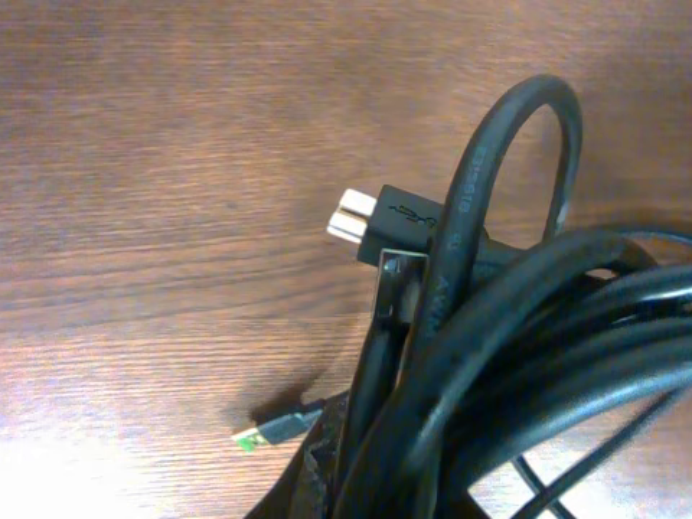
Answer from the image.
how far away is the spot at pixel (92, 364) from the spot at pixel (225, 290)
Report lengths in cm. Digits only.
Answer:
6.4
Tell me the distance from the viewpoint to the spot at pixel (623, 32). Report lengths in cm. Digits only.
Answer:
20.3
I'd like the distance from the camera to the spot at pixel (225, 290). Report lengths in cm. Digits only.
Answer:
20.5
